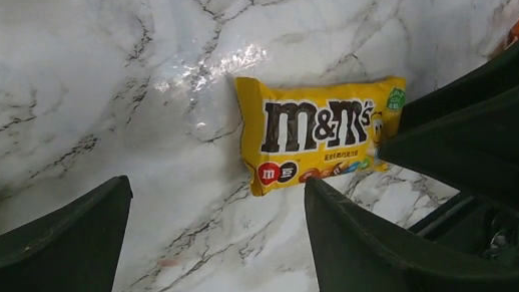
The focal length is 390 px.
Should the robot shift its gripper right or left to make more space between the gripper and the yellow packet at (x=324, y=131)?
Left.
Does forward motion of 0.076 m put the gripper's fingertips on the near side of the point level with the yellow packet at (x=324, y=131)?
Nope.
